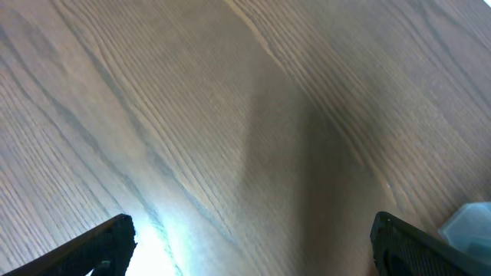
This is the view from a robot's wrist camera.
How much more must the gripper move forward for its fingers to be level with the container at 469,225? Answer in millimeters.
Around 163 mm.
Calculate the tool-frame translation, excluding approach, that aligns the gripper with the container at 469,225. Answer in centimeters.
28.3 cm right, then 16.4 cm down.
